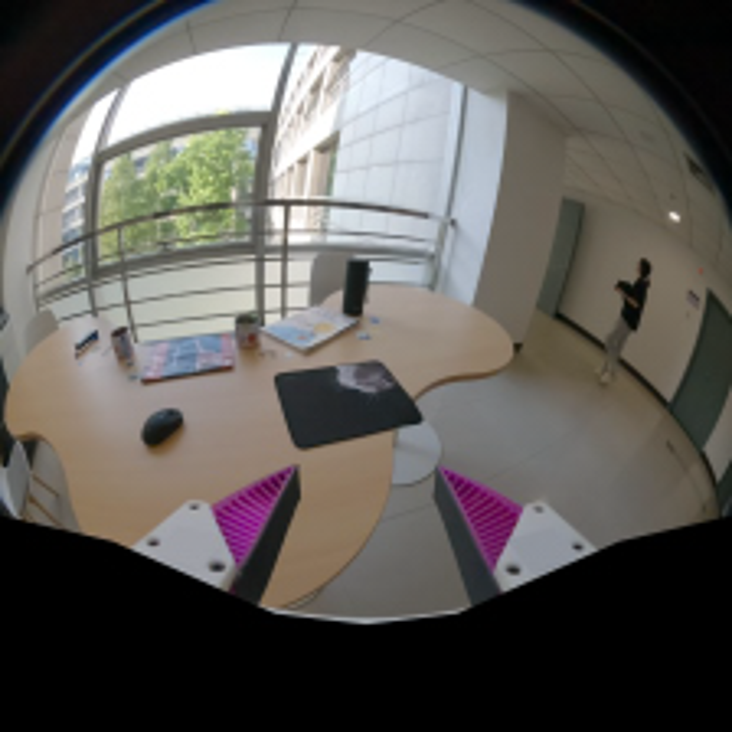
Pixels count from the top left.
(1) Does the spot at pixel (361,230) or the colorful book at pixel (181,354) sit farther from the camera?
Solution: the spot at pixel (361,230)
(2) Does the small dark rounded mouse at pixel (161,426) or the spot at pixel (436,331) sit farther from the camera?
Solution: the spot at pixel (436,331)
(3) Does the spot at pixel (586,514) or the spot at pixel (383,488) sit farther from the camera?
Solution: the spot at pixel (586,514)
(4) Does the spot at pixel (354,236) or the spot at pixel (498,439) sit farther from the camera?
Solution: the spot at pixel (354,236)
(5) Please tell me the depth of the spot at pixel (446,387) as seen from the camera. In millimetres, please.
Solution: about 2069 mm
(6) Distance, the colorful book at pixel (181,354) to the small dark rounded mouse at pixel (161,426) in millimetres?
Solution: about 316 mm
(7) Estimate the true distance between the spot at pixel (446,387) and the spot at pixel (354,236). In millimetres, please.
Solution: about 1387 mm
